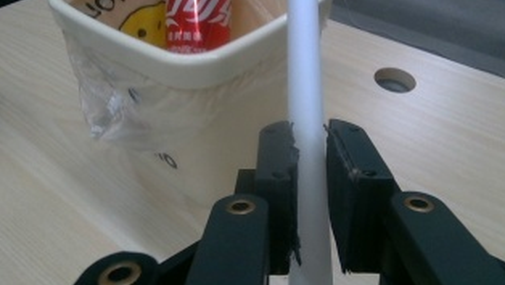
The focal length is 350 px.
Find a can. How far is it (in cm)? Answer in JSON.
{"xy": [198, 5], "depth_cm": 28.3}
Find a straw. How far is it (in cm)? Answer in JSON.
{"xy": [306, 103], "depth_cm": 10.7}
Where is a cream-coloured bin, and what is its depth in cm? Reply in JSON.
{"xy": [177, 71], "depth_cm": 18.1}
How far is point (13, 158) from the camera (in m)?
0.323
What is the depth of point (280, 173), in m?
0.077
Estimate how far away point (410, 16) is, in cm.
185.2
